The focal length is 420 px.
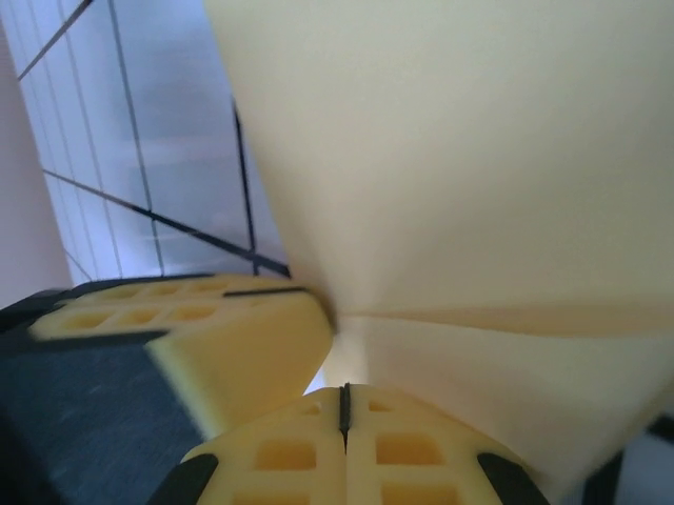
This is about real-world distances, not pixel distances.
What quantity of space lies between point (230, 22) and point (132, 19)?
79 millimetres

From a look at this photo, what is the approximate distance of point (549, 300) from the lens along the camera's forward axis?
0.202 ft

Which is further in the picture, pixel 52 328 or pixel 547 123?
pixel 52 328

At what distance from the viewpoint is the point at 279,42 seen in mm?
95

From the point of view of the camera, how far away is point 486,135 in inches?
2.47

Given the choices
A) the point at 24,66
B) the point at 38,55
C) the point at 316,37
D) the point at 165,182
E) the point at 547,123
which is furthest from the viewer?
the point at 24,66

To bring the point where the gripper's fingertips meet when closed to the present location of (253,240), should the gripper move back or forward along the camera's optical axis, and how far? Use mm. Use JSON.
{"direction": "forward", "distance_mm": 36}

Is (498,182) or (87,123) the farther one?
(87,123)

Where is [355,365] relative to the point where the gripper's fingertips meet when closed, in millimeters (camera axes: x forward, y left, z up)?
(10, -3, 7)

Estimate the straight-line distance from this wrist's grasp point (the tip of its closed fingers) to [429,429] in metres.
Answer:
0.027

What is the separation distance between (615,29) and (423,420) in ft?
0.207

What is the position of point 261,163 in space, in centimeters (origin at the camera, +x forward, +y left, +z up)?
(11.4, 2.0, 2.6)

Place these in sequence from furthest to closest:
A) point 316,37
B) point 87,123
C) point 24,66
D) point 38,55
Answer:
point 24,66, point 38,55, point 87,123, point 316,37

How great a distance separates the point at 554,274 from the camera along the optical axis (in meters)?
0.060

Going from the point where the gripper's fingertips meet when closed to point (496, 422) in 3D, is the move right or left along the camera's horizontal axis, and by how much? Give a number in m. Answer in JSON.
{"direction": "right", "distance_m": 0.027}

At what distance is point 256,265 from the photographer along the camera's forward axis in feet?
0.430

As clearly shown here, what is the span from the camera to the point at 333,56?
83 mm

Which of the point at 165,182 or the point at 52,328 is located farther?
the point at 165,182

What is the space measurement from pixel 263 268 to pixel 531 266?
0.273 ft

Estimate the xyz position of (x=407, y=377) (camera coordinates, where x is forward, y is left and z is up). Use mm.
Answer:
(90, -15, -26)

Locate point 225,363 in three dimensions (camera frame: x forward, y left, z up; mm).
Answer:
(83, 22, -21)

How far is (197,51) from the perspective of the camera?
0.126m

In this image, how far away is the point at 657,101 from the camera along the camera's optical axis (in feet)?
0.152

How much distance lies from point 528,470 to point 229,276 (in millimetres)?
88

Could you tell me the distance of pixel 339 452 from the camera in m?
0.064

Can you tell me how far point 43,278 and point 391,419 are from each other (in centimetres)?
61.4

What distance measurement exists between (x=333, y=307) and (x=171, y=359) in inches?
1.62
